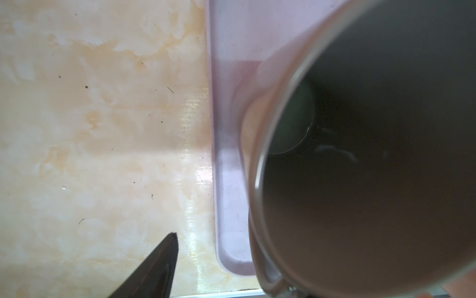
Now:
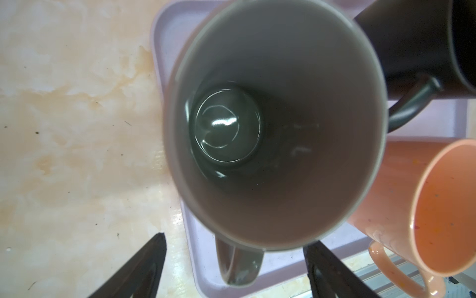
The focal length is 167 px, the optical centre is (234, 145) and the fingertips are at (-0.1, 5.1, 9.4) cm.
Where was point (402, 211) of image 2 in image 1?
out of view
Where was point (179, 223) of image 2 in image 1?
[208, 197]
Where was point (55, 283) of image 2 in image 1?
[99, 223]
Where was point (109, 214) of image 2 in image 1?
[146, 176]
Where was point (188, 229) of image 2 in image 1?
[216, 206]
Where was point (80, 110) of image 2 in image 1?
[126, 69]
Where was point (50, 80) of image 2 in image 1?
[100, 33]
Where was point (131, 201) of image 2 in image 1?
[166, 168]
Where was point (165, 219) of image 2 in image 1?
[196, 191]
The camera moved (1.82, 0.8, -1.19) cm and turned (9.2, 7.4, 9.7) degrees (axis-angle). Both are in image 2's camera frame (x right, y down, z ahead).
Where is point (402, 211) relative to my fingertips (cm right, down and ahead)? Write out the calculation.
In image 1: out of view, so can't triangulate
Estimated depth ≈ 10.6 cm
Right of the camera ≈ 10.7 cm
Down from the camera ≈ 3.9 cm
From the fingertips = (right, down, depth) - fingertips = (10.7, 3.9, 10.6) - (-0.1, 5.1, 9.4) = (10.8, -1.2, 1.2) cm
Would the fingertips close on that exact spot? no
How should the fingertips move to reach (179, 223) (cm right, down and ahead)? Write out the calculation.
In image 1: (208, 197)
Lens distortion: small
Without the rotation = (208, 197) rotated by (-9.2, -7.4, -9.7) degrees = (195, 236)
Disparity in x = 195 - 179 = 16 px
Pixels from centre = 195 - 234 = -39 px
Depth = (focal length × move right - pixels from centre × move ahead) / disparity = (167 × 1.82 - (-39) × (-1.19)) / 16 = (303.94 - 46.41) / 16 = 257.53 / 16 = 16.1 cm
Right of the camera ≈ -5.3 cm
Down from the camera ≈ 7.0 cm
From the fingertips = (right, down, depth) - fingertips = (-5.3, 7.0, 16.1) - (-0.1, 5.1, 9.4) = (-5.2, 1.9, 6.7) cm
Would the fingertips close on that exact spot? no
